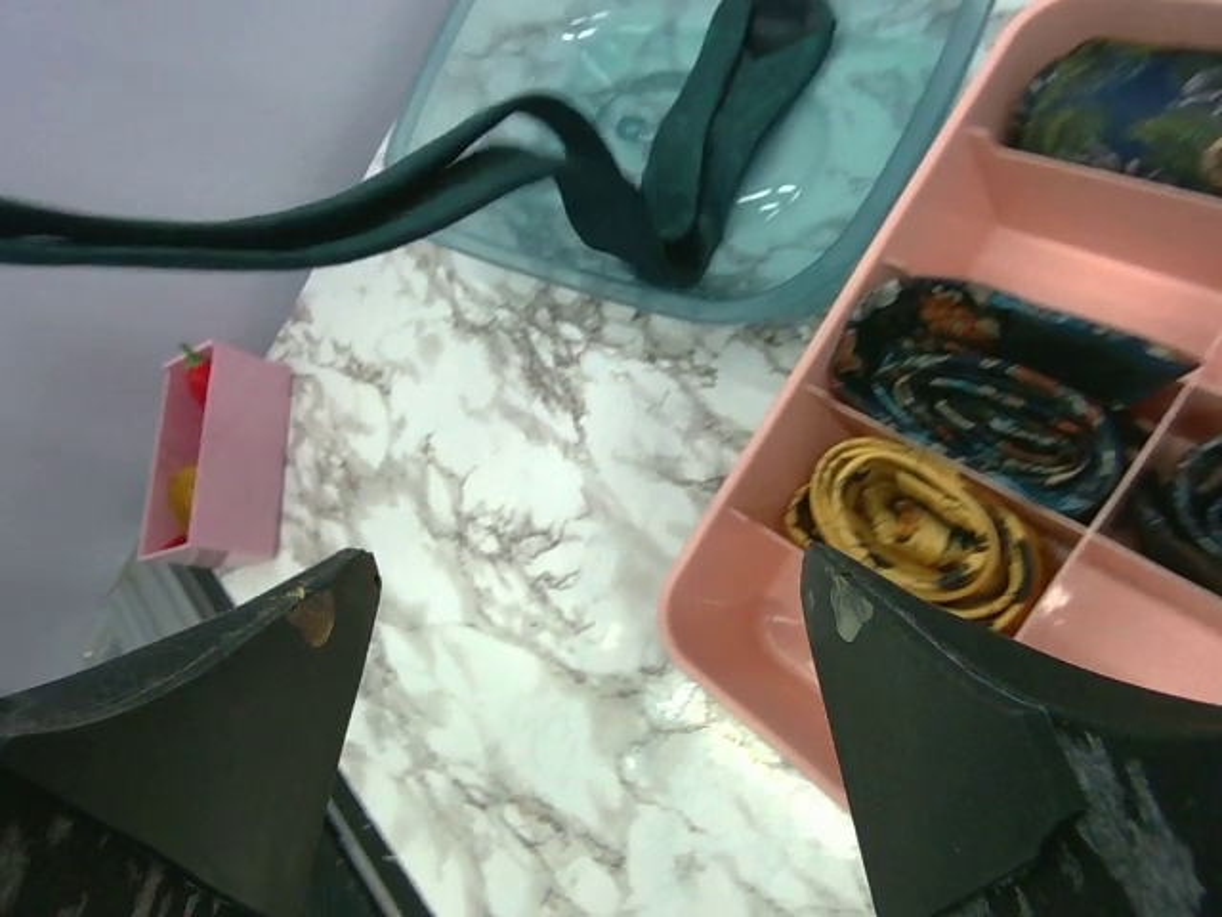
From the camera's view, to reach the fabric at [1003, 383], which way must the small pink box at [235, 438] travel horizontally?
right

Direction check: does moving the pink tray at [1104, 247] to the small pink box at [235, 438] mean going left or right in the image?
left

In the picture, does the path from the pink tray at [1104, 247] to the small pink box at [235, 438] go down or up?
down

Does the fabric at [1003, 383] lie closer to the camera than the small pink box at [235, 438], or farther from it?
closer

